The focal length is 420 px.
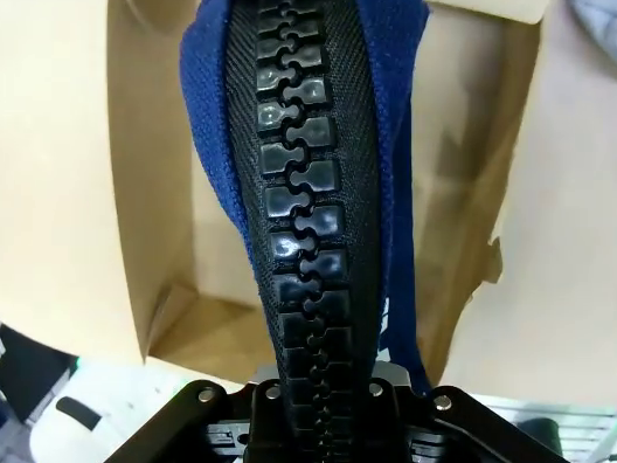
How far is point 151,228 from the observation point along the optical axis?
0.242 meters

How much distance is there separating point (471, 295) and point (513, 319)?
0.109 metres

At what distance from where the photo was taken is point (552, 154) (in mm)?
224

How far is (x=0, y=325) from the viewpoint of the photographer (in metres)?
1.543

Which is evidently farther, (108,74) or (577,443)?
(577,443)

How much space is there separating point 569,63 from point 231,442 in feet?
0.809

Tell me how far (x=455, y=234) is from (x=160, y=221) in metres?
0.185

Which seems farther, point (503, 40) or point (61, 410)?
point (61, 410)

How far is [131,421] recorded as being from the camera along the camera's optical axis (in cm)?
44.0

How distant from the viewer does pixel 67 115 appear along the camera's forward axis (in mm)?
185

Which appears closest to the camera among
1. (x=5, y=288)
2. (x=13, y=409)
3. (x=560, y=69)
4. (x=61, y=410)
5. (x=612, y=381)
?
(x=560, y=69)

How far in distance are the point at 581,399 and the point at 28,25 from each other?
0.479m

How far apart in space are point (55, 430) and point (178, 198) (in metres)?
0.320

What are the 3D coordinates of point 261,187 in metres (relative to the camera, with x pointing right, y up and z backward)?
(-0.008, 0.007, -0.070)

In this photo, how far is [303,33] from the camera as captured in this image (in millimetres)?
63

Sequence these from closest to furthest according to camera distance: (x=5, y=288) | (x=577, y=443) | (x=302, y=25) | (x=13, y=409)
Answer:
(x=302, y=25) → (x=5, y=288) → (x=577, y=443) → (x=13, y=409)

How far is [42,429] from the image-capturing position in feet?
1.203

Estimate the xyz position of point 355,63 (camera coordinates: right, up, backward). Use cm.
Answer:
(0.7, 2.6, -6.3)

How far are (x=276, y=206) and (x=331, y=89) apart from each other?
0.069 feet

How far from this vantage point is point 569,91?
0.205 m

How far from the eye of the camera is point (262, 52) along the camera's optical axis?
0.064m

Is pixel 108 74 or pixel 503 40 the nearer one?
pixel 108 74

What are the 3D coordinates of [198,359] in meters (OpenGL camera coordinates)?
(-0.074, -0.086, -0.271)
